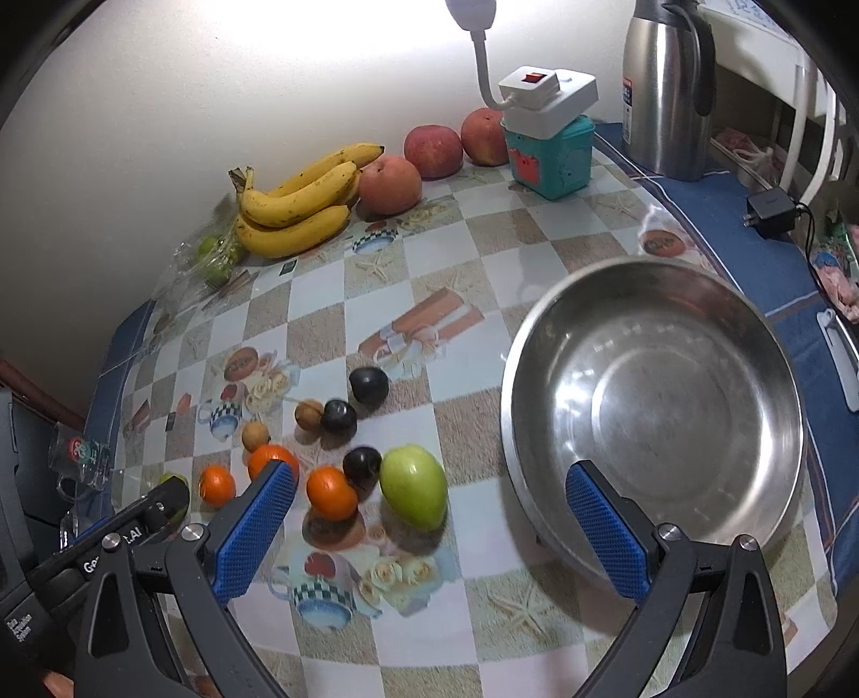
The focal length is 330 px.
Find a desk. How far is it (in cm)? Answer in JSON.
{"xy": [483, 247], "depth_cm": 28.4}
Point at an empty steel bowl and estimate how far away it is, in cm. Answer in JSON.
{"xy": [653, 400], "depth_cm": 18.6}
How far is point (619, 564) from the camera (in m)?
0.067
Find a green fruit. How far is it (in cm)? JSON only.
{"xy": [414, 486], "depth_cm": 17.4}
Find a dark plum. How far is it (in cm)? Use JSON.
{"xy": [363, 465], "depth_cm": 20.3}
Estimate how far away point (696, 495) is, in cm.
14.8
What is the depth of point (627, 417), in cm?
18.7
